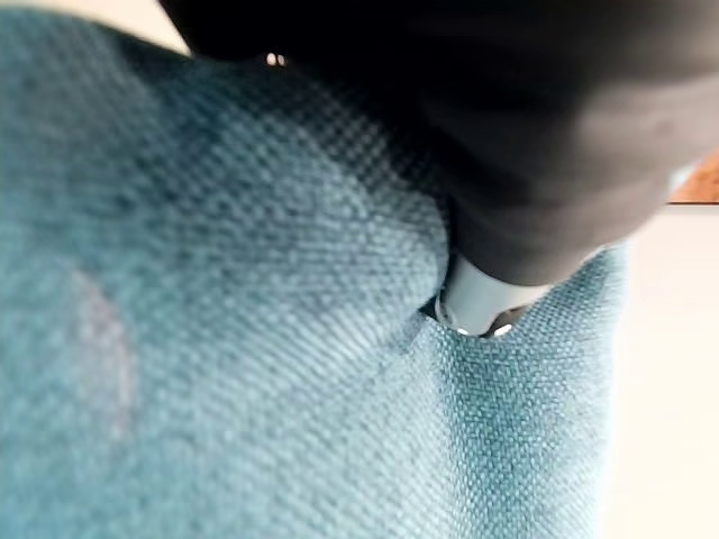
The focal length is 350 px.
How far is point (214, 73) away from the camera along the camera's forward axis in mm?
65

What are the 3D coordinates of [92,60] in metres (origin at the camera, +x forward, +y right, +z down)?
(0.056, -0.044, -0.037)

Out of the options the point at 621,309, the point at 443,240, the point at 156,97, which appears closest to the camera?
the point at 156,97

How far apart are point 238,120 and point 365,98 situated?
0.081 ft

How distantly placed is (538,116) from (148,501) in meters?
0.09

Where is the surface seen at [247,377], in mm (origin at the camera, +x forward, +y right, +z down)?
(68, -23, 17)

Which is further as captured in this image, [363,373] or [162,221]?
[363,373]

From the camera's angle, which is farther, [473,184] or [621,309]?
[621,309]

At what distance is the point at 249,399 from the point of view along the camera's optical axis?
6.8 centimetres

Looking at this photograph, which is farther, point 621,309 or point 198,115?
point 621,309

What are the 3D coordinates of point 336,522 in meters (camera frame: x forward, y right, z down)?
(0.080, -0.007, 0.053)

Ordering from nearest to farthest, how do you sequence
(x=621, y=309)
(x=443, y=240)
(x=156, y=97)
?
(x=156, y=97) < (x=443, y=240) < (x=621, y=309)

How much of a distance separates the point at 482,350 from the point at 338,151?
0.07 meters

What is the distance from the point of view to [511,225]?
68 mm

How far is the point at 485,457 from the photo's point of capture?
0.10 meters

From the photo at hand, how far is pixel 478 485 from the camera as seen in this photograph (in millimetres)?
101

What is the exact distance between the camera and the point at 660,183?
0.06 meters

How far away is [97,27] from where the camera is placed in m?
0.06

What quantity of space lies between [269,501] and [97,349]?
43mm

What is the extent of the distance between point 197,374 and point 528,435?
90mm

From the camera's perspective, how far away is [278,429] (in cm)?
7.2

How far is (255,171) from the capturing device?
65 mm

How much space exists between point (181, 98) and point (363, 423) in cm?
7.8
